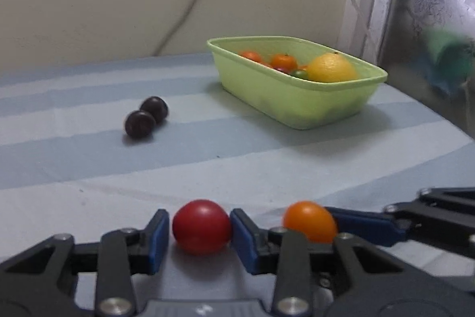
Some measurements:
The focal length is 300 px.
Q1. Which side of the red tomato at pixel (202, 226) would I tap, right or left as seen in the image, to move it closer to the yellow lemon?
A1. Left.

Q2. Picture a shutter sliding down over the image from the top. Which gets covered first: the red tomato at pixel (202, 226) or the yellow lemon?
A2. The yellow lemon.

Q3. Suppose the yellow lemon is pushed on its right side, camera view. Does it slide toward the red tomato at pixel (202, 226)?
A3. Yes.

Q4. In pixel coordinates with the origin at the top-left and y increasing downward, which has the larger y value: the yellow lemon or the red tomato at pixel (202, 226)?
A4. The red tomato.

